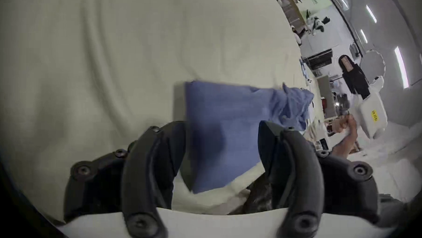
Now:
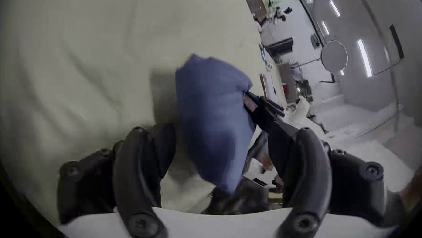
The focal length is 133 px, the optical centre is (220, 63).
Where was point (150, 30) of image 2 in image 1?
[235, 58]
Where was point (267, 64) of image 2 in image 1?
[307, 78]
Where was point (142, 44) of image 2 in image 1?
[233, 67]
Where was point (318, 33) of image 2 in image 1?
[356, 43]
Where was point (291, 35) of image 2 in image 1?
[330, 46]
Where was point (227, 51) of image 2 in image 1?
[277, 68]
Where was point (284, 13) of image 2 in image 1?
[322, 23]
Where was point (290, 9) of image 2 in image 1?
[328, 19]
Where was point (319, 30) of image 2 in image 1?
[358, 39]
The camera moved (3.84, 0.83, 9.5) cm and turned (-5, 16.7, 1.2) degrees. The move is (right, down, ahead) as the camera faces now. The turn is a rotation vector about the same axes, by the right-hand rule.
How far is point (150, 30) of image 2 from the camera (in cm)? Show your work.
Match in image 1: (235, 58)
Lens distortion: too large to triangulate
Estimated depth ≈ 13.7 cm
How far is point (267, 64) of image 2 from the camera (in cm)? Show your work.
Match in image 1: (307, 78)
Lens distortion: too large to triangulate
Estimated depth ≈ 85.3 cm
